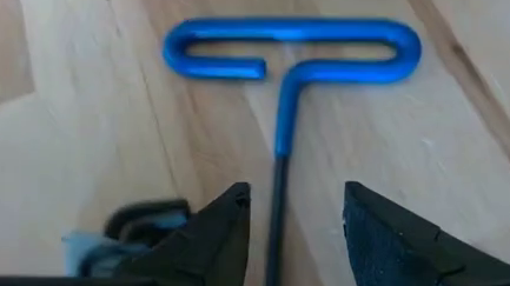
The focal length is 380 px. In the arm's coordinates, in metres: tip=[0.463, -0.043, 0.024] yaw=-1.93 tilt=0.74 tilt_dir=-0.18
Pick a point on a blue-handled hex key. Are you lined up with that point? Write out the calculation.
Blue-handled hex key: pixel (293, 30)
Where the gripper would land if lowered straight down: (308, 217)
Error right in the image ≈ -0.002 m
Error up in the image ≈ 0.075 m
Image right, in the arm's axes = (cos(yaw), sin(yaw)) = (cos(-1.93), sin(-1.93)) = (-0.352, -0.936)
Image up, in the arm's axes = (-sin(yaw), cos(yaw)) = (0.936, -0.352)
Move = error right · image right + error up · image up = -0.002 · (-0.352, -0.936) + 0.075 · (0.936, -0.352) = (0.071, -0.025) m
New position = tip + move = (0.463, -0.043) + (0.071, -0.025) = (0.534, -0.068) m
Length of the move = √(0.071² + (-0.025)²) = 0.075 m
Lined up (within 0.02 m)? 0.075 ≥ 0.02, so no
